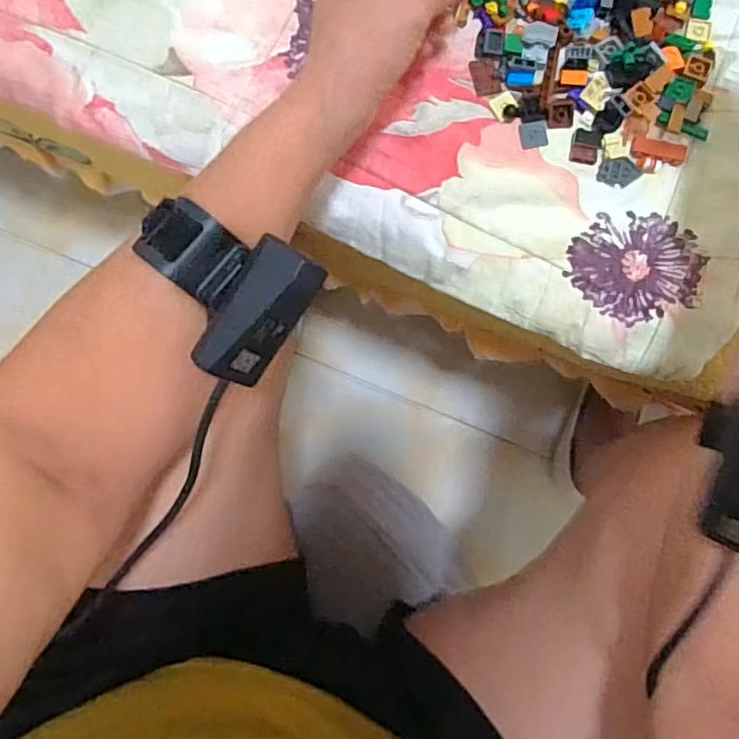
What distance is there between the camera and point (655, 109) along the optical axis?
0.353 m

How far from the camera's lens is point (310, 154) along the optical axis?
307 mm

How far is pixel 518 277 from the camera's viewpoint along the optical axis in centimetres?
38.2

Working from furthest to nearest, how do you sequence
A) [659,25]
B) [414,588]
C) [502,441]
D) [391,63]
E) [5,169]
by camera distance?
[5,169] > [502,441] > [414,588] > [659,25] > [391,63]

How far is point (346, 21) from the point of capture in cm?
28.8

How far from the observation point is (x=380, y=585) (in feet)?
1.915

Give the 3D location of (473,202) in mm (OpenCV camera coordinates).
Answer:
(65, -103, 370)

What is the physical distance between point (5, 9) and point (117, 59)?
0.080 m

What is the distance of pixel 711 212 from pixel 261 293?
27.0 centimetres

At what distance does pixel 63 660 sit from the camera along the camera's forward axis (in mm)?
463

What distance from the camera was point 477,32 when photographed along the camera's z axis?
0.370 m

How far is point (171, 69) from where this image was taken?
389mm

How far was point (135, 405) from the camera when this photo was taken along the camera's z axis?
1.026ft

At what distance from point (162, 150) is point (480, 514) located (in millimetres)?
607

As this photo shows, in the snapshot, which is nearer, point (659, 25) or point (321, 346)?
point (659, 25)

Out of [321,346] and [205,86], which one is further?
[321,346]

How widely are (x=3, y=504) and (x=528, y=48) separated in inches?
14.13

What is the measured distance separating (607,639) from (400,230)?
0.878ft

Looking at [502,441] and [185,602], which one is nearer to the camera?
[185,602]

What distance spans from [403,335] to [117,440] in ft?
1.820

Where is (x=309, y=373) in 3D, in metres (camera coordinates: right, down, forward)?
(-0.077, 0.002, 0.857)

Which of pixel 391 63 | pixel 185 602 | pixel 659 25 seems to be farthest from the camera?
pixel 185 602

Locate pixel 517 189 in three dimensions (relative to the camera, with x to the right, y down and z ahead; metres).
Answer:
(0.091, -0.110, 0.365)
